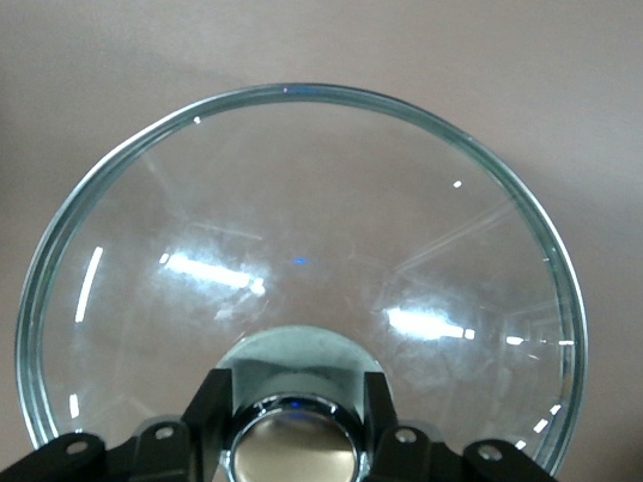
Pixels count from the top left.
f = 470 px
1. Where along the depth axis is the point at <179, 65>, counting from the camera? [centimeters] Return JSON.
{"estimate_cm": 36.0}
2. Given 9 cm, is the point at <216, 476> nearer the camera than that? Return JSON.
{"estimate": false}
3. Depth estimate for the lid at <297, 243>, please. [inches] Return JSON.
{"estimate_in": 17.1}
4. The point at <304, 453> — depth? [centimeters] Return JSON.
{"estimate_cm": 15.2}
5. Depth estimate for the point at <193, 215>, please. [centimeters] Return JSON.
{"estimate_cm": 40.0}
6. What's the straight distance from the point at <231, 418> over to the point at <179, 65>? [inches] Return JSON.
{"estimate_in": 11.7}
